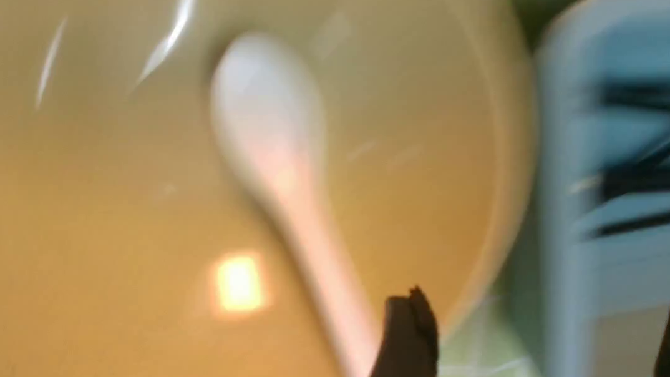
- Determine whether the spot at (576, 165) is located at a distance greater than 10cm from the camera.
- Yep
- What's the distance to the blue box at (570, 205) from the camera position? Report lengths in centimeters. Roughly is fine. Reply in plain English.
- Looking through the camera, the blue box at (570, 205) is about 22cm away.
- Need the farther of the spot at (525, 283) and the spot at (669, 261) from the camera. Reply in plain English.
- Between the spot at (525, 283) and the spot at (669, 261), the object deeper in the scene is the spot at (669, 261).
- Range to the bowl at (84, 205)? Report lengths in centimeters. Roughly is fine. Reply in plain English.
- Looking through the camera, the bowl at (84, 205) is about 23cm away.
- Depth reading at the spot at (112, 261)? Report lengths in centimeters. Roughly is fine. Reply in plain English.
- Measured from the camera, the spot at (112, 261) is 23cm away.
